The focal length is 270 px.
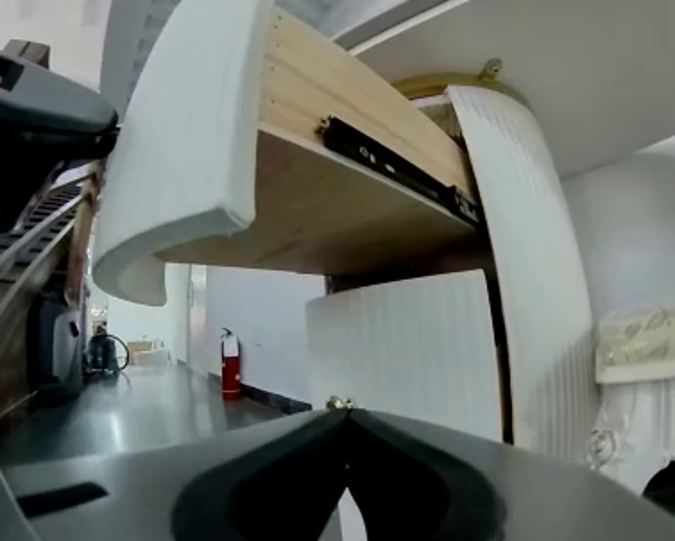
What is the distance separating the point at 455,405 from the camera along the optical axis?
0.631 feet

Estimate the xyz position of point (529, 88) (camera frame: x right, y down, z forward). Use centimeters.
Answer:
(25.6, -25.2, 27.9)

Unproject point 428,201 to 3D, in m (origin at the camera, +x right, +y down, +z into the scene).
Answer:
(0.067, -0.052, 0.190)

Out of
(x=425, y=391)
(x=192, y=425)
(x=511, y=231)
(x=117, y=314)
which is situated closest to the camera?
(x=425, y=391)

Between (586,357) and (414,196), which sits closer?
(414,196)

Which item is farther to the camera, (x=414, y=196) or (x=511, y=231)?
(x=511, y=231)

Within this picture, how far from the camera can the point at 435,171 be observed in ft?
0.71

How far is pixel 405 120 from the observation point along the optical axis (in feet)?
0.65

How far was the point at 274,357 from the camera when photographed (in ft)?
4.93

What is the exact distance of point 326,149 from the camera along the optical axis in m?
0.13

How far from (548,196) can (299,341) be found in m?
1.23

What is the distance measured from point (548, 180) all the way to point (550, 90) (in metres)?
0.15

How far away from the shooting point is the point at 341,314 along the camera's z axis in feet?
0.86

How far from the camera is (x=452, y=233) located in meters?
0.25

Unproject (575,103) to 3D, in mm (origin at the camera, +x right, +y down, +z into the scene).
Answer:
(353, -258, 284)

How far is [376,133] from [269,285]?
1.53 m

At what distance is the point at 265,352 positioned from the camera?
158.9 centimetres

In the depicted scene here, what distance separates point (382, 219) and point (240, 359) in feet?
6.39

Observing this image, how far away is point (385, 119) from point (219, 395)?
2193 mm

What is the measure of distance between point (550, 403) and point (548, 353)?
0.05 meters

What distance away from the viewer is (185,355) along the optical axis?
3575mm

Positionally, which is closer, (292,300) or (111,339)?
(292,300)

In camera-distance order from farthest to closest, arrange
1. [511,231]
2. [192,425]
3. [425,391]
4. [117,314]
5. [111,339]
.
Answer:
1. [117,314]
2. [111,339]
3. [192,425]
4. [511,231]
5. [425,391]
